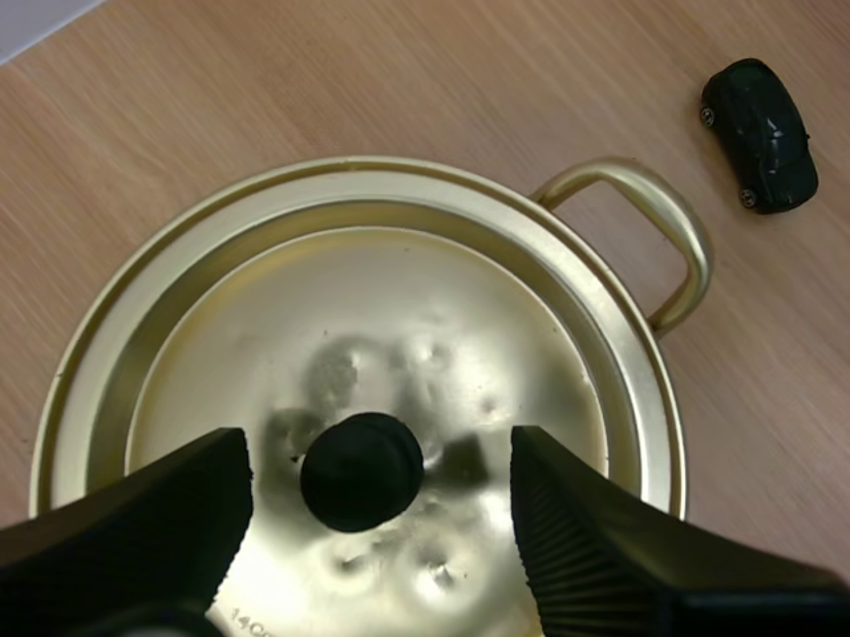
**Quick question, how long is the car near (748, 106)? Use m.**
0.07 m.

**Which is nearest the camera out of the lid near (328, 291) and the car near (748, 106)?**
The lid.

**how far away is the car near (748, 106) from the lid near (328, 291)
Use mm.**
198 mm.

